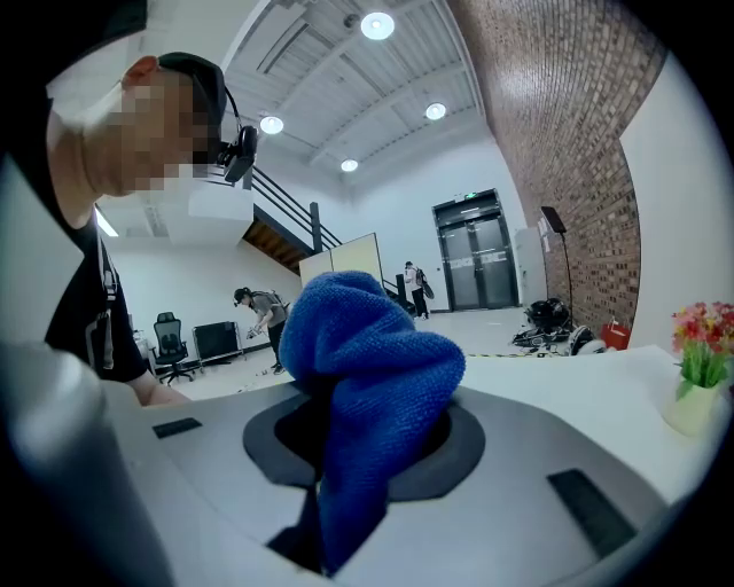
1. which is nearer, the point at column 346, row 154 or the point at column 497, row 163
The point at column 497, row 163.
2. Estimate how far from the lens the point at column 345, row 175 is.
649 cm.
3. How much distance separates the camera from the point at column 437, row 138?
421 cm.
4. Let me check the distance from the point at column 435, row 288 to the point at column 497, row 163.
415 cm.
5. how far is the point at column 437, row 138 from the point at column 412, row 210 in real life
257 cm.
